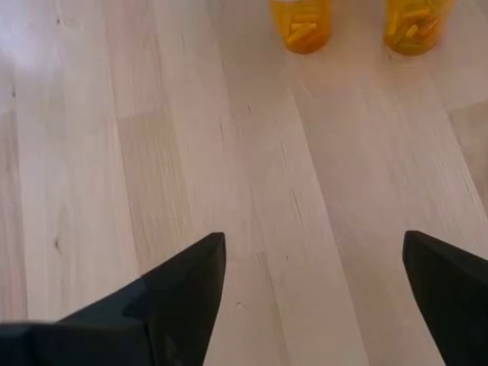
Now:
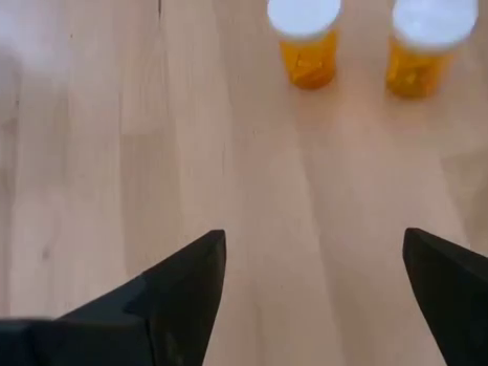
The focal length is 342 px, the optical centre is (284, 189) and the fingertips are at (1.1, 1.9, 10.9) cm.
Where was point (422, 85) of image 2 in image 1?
[423, 38]
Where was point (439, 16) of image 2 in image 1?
out of view
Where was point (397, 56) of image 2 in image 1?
[395, 6]
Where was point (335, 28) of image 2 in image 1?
out of view
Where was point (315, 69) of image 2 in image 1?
[310, 31]
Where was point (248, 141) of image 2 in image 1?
[247, 115]
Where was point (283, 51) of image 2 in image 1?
[275, 14]
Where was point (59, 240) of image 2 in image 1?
[67, 232]
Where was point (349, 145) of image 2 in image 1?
[350, 109]
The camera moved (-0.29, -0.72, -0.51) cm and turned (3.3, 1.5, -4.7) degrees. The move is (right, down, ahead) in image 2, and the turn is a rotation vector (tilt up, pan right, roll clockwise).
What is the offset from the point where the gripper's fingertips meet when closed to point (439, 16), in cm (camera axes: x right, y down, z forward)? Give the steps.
In image 1: out of view, so can't triangulate
Depth by eye ~ 19.1 cm
Right of the camera ~ 8.8 cm
Down from the camera ~ -9.8 cm
Offset = (right, down, depth) - fingertips = (8.8, -9.8, 19.1) - (1.1, 1.9, 10.9) = (7.7, -11.7, 8.2) cm
Between the fingers? no
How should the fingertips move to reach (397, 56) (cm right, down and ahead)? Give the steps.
In image 1: (395, 6)
Lens distortion: small
Corrected for the turn = (395, 6) rotated by (-3.3, -1.5, 4.7) degrees = (396, 41)
Parallax in y = 41 - 56 = -15 px
Pixels from centre = 41 - 189 = -148 px
Depth = (focal length * move down - pixels from centre * move ahead) / parallax = (342 * (-0.72) - (-148) * (-0.51)) / (-15) = (-246.24 - 75.48) / (-15) = -321.72 / (-15) = 21.4 cm
Right of the camera ~ 7.2 cm
Down from the camera ~ -8.5 cm
Offset = (right, down, depth) - fingertips = (7.2, -8.5, 21.4) - (1.1, 1.9, 10.9) = (6.1, -10.4, 10.5) cm
Between the fingers? no
